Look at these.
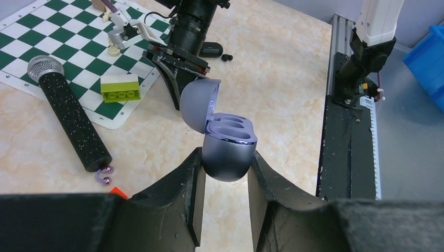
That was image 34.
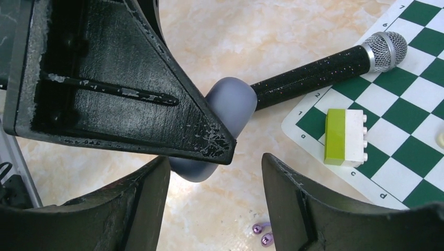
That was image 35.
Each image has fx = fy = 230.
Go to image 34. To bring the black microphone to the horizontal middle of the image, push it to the right.
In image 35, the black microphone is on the right.
